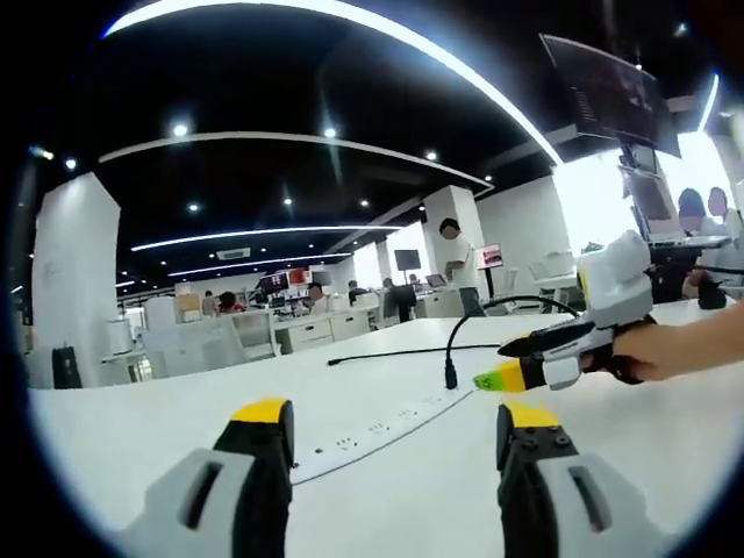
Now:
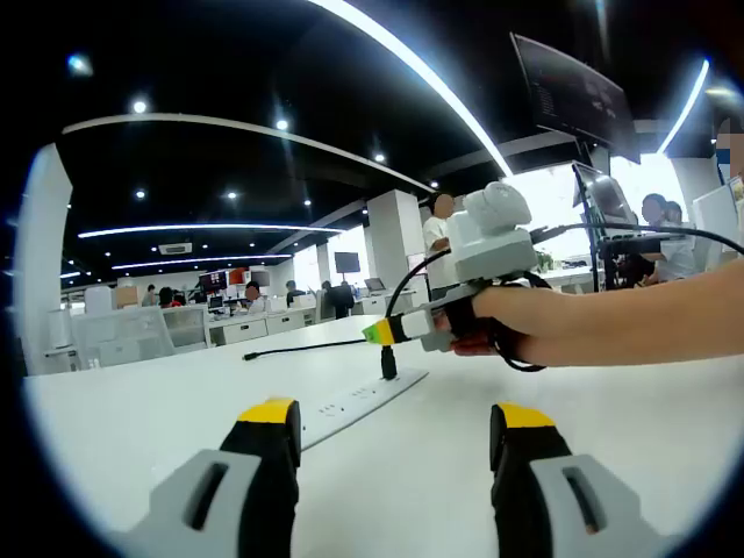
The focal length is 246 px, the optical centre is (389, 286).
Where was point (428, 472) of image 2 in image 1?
[473, 460]
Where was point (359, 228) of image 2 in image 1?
[417, 224]
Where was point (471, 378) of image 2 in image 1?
hidden
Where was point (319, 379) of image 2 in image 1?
[394, 387]
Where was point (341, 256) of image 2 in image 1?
[401, 253]
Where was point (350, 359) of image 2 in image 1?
[418, 368]
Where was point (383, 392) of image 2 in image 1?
[446, 400]
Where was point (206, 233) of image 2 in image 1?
[263, 238]
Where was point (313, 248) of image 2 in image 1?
[372, 245]
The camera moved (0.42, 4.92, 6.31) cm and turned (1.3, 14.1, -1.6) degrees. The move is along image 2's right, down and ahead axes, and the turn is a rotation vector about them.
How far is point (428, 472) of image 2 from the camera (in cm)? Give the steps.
Match in image 1: (473, 460)
Lens distortion: too large to triangulate
Estimated depth ~ 11.0 cm
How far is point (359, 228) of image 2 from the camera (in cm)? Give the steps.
Match in image 1: (417, 224)
Lens distortion: small
Without the rotation = (417, 224) rotated by (-1.3, -14.1, 1.6) degrees = (358, 230)
Disparity in y = 230 - 228 = 2 px, too small to triangulate
Estimated depth ~ 618.9 cm
